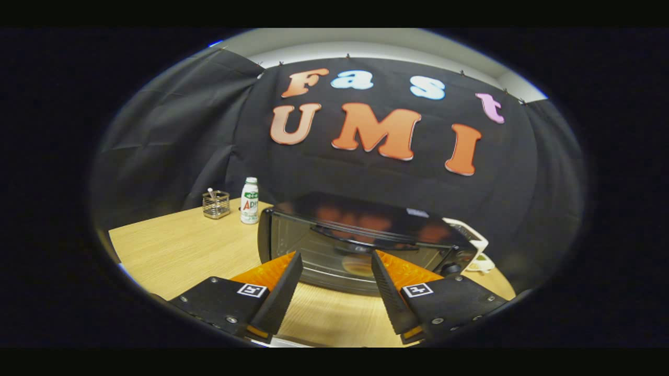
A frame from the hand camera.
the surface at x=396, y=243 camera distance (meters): 0.226
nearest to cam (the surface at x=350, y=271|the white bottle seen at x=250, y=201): surface at x=350, y=271
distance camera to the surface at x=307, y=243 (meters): 0.257
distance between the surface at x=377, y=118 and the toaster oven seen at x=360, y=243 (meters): 0.630
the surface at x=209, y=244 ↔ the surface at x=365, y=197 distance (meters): 0.639
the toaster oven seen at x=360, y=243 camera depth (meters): 0.231
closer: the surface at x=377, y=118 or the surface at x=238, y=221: surface at x=238, y=221
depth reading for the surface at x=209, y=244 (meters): 0.344
